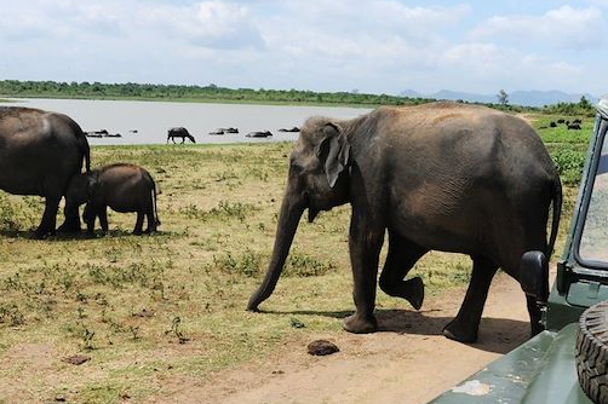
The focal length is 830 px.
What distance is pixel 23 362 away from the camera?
24.8 ft

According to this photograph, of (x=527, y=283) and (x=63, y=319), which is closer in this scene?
(x=527, y=283)

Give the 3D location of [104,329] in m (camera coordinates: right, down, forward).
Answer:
(-2.04, 1.31, 8.57)

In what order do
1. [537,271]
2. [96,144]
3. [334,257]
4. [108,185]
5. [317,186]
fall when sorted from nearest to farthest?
[537,271]
[317,186]
[334,257]
[108,185]
[96,144]

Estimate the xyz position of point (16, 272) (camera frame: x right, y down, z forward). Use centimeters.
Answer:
(-385, 95, 1125)

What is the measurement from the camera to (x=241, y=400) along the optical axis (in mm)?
6658

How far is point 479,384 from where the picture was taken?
345cm

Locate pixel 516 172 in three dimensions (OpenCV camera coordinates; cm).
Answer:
(191, -27, 743)

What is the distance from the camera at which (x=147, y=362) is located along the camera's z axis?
754 cm

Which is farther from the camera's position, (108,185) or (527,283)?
(108,185)

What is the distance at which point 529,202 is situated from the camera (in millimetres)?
7354

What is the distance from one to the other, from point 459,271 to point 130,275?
4572 millimetres

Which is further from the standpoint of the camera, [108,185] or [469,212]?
[108,185]

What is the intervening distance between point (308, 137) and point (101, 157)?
66.0ft

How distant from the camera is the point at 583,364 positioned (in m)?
2.91

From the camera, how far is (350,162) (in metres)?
8.73

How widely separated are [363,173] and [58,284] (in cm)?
432

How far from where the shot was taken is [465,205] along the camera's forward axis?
25.3ft

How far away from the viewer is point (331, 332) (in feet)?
28.5

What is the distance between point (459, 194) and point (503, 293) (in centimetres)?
343

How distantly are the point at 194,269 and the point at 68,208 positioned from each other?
4.59 meters

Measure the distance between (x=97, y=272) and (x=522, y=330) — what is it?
546 cm

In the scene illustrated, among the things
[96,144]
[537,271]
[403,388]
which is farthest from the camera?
[96,144]
